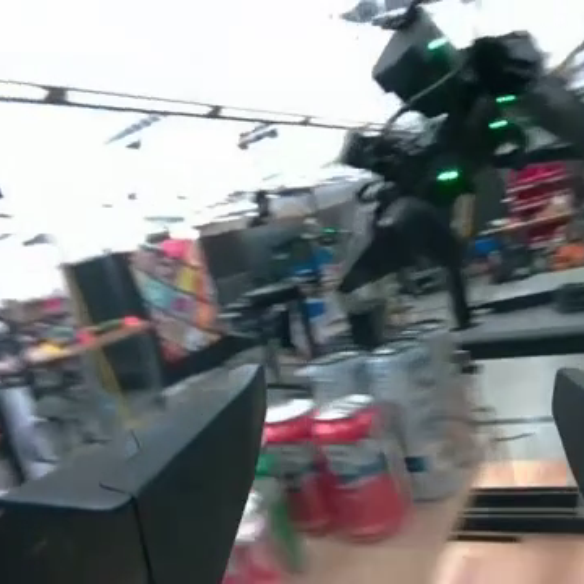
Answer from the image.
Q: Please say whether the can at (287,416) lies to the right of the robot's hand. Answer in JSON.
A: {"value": false}
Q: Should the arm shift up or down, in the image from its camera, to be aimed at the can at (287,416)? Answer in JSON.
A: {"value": "down"}
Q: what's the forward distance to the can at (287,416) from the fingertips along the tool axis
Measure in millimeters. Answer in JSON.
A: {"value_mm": 340}
